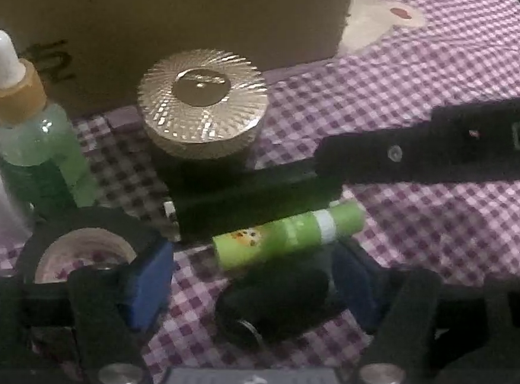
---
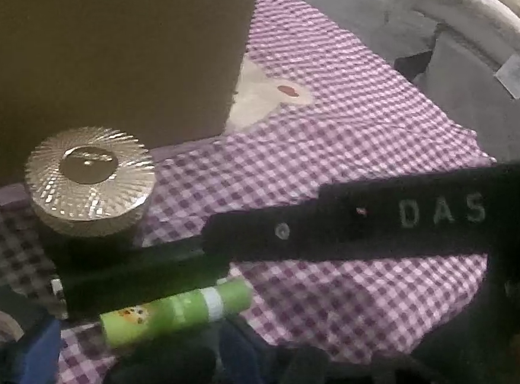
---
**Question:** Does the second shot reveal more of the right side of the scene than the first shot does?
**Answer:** yes

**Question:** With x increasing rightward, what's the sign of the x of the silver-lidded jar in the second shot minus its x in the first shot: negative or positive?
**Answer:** negative

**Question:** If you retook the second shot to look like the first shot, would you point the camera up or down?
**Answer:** down

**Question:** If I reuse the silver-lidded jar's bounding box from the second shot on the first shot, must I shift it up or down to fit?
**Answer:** up

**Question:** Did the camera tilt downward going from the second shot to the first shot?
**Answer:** yes

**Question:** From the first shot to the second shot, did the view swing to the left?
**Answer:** no

